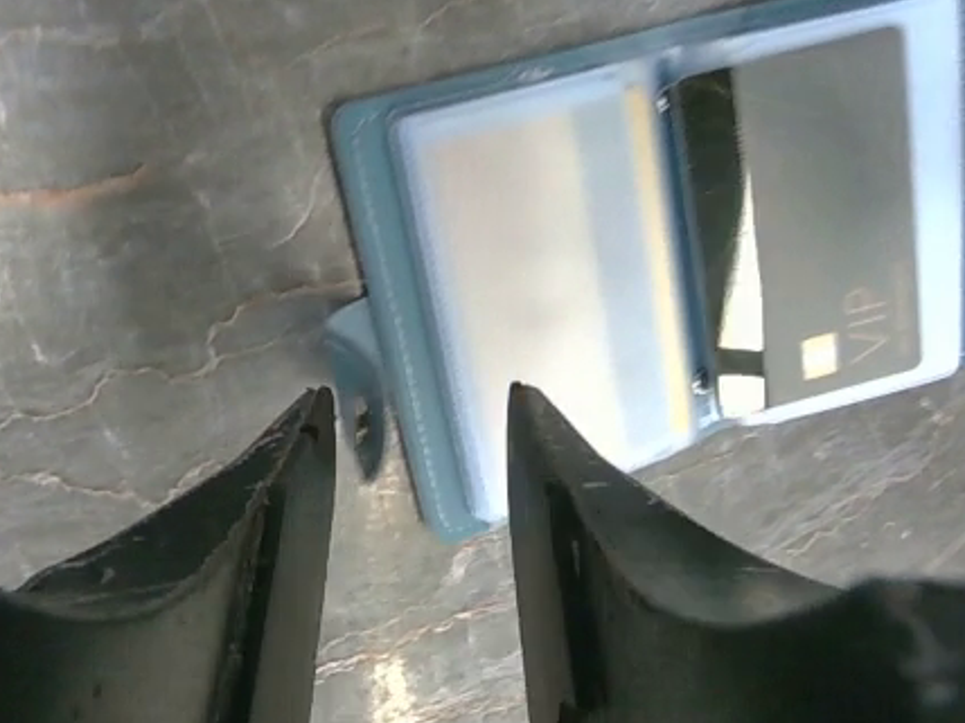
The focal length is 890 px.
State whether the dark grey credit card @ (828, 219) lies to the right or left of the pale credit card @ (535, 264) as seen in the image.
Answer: right
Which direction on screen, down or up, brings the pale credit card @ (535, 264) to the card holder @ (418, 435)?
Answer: down
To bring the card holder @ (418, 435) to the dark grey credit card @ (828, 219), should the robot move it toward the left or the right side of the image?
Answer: right
